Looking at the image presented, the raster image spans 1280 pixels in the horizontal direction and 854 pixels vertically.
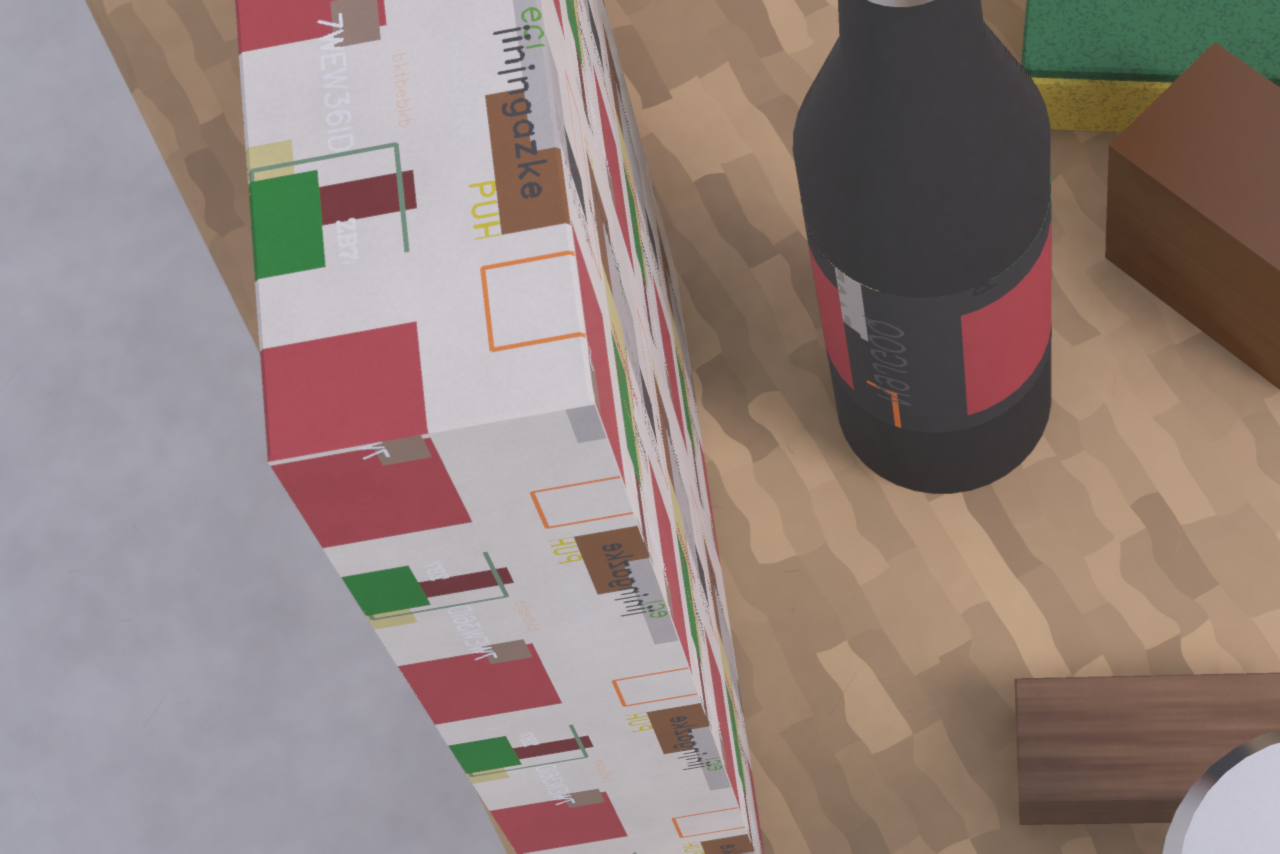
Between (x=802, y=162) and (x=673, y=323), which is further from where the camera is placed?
(x=673, y=323)

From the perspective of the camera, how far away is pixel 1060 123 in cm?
77.4

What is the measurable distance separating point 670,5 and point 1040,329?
195 millimetres

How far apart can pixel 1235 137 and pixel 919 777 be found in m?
0.187

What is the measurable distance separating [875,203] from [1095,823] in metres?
0.185

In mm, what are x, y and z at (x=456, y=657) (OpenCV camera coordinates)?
(-35, 44, 516)

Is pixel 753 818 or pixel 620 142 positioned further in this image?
pixel 753 818

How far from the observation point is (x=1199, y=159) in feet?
2.294

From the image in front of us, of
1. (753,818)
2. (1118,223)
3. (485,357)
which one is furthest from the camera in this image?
(1118,223)

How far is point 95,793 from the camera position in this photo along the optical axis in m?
1.407

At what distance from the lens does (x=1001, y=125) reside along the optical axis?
0.597 m

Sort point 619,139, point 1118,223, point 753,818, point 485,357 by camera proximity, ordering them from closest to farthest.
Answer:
1. point 485,357
2. point 619,139
3. point 753,818
4. point 1118,223

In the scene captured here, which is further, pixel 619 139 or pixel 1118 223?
pixel 1118 223

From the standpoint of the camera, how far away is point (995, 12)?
800 mm

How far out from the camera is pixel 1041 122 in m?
0.615

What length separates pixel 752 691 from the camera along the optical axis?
0.719 metres

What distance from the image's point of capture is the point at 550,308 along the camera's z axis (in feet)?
1.429

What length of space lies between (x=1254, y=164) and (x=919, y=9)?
6.97 inches

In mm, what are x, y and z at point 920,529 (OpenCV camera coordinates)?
(77, 28, 732)

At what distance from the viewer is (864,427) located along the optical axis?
717mm

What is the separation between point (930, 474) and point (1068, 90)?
12.1 centimetres

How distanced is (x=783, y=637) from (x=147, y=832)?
748mm

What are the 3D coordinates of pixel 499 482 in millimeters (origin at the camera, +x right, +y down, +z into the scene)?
(-24, 9, 449)
